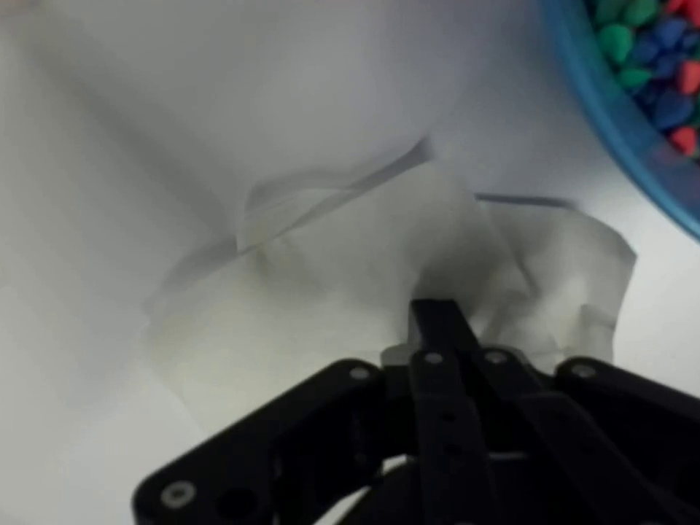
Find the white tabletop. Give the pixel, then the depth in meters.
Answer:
(17, 423), 0.207 meters

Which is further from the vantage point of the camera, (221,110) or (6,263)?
(6,263)

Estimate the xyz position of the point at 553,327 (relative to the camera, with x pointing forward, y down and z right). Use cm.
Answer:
(16.7, 2.0, 6.3)

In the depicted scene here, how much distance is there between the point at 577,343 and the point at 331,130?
101 mm

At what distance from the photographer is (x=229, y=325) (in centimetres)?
18.1

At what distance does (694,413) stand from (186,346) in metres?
0.148

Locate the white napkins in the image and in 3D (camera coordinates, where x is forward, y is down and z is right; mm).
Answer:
(308, 299), at (175, 12, -14)

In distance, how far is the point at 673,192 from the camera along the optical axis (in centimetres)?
9.1

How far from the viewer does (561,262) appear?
16.2 cm

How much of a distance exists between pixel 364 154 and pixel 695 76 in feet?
0.278

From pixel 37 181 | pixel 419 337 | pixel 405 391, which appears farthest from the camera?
pixel 37 181

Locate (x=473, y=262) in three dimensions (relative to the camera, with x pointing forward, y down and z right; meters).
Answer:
(0.163, 0.000, 0.038)

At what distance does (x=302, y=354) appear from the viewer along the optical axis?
0.182 meters

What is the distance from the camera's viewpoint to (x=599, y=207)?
16.1cm

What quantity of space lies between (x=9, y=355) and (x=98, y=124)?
97 mm

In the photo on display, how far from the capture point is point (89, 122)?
166 millimetres

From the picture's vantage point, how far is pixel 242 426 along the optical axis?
10.2cm

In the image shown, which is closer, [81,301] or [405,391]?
[405,391]

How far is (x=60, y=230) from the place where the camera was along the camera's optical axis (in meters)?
0.179
